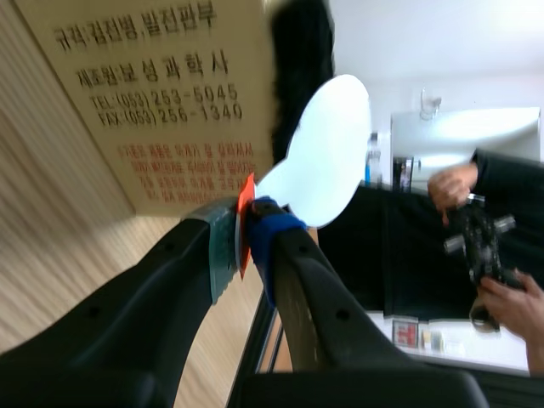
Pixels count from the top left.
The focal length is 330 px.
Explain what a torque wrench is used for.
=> A torque wrench is used to tighten a bolt or nut to a specific torque.
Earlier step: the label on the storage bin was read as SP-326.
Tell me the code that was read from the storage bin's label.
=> The storage bin's label was read as SP-326.
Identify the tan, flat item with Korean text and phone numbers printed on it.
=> It looks like a cardboard box or panel with a printed product label.
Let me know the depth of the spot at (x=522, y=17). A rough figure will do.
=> About 144 centimetres
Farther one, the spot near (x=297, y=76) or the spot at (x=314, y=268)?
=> The spot near (x=297, y=76)
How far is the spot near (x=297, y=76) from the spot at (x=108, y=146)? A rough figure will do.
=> About 10 centimetres
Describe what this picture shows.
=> A black gripper holds something with blue and orange parts near a white rounded shape, with a tan panel printed in Korean on a wooden surface and a person in dark clothes holding a black device in the background.
